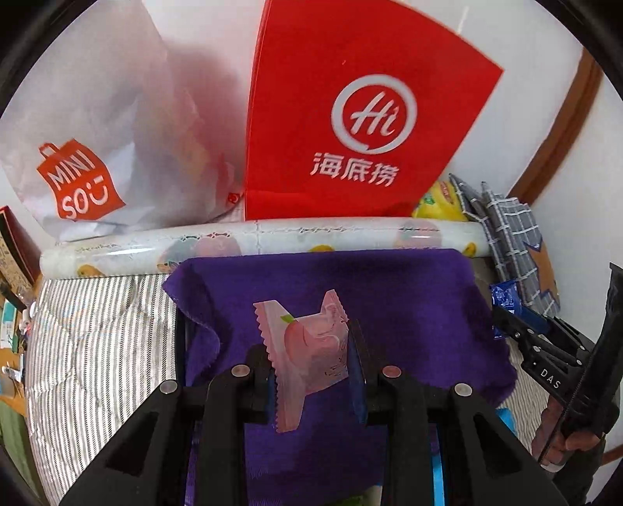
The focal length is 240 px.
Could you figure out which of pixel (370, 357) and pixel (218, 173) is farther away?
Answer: Pixel (218, 173).
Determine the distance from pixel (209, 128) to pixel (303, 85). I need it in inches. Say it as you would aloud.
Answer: Five inches.
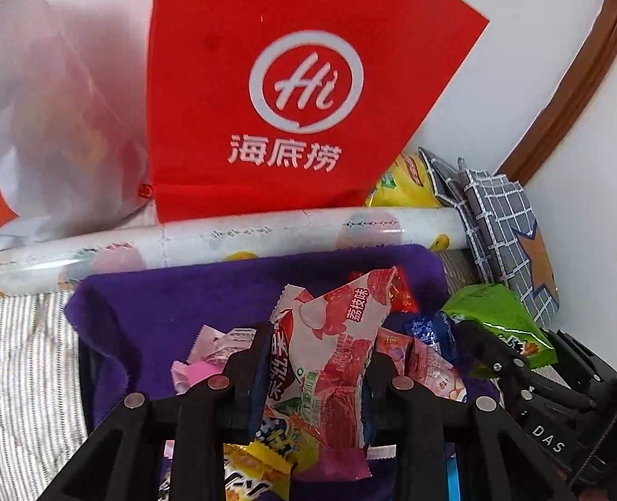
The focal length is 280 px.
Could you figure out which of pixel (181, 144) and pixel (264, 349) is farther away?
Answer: Pixel (181, 144).
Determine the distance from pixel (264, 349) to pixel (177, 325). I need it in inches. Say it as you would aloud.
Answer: Five inches.
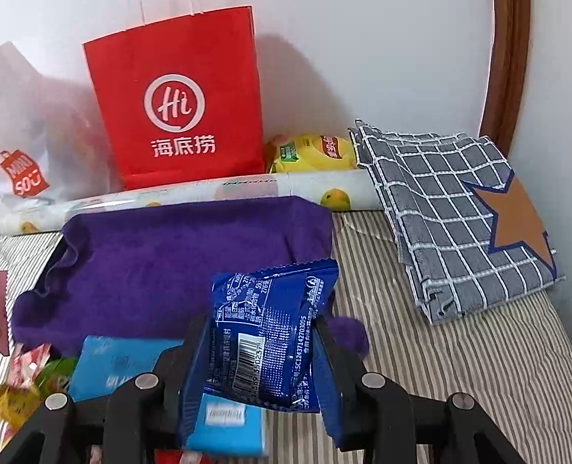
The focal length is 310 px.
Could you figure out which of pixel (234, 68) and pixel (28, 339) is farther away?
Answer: Pixel (234, 68).
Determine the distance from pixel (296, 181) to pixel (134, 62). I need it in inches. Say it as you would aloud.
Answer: Eleven inches.
